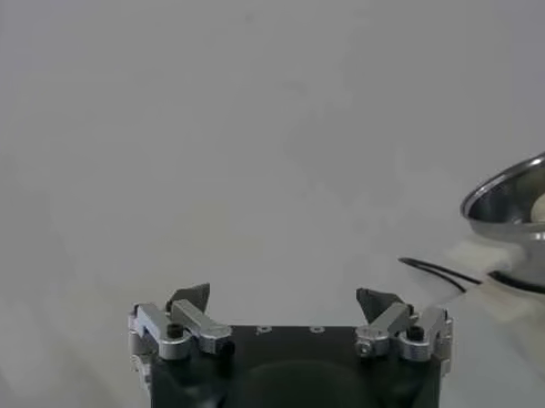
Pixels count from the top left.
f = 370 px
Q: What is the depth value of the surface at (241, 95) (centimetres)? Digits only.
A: 64.5
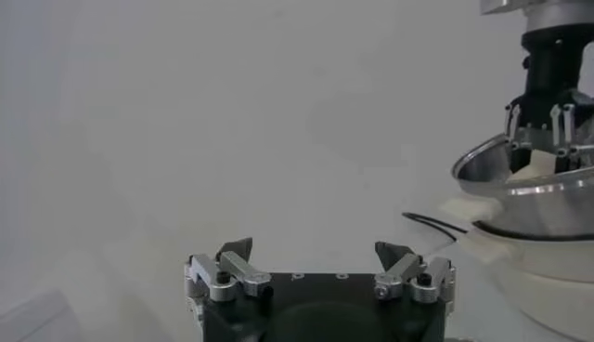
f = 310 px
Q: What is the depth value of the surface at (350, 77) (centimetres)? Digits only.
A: 65.9
